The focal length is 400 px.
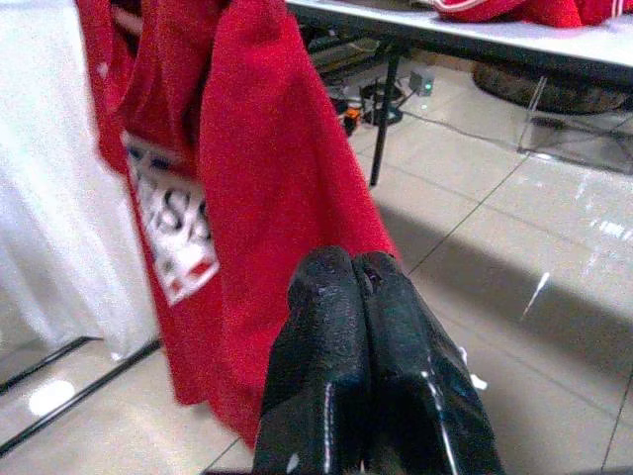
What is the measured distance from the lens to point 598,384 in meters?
0.881

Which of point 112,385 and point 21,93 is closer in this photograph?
point 21,93

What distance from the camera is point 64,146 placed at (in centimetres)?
59.2

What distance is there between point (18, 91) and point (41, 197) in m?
0.157

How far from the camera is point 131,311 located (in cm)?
82.2

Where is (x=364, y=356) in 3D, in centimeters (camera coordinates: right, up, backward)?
(0.7, -1.8, -6.1)

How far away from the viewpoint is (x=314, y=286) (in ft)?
0.233

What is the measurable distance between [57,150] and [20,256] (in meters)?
0.230

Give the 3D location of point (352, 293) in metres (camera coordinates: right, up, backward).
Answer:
(0.006, -0.010, -0.071)

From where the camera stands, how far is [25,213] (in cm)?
62.8

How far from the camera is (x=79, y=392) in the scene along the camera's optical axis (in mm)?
806

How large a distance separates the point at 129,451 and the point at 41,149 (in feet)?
1.799

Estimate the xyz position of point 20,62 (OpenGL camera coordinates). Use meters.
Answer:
(-0.392, 0.228, -0.525)

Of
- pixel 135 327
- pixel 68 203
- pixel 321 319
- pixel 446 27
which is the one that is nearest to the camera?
pixel 321 319

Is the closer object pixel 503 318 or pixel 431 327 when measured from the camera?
pixel 431 327

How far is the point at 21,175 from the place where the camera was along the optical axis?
23.36 inches

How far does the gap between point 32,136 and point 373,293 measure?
0.670 metres

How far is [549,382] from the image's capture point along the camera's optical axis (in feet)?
2.895

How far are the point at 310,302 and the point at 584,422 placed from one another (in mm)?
1001

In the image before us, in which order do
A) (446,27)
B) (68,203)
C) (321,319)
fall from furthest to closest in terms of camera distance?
(68,203) > (446,27) > (321,319)

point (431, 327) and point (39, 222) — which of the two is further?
point (39, 222)

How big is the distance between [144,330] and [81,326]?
0.399 feet

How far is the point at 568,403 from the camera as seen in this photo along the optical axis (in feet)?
2.790
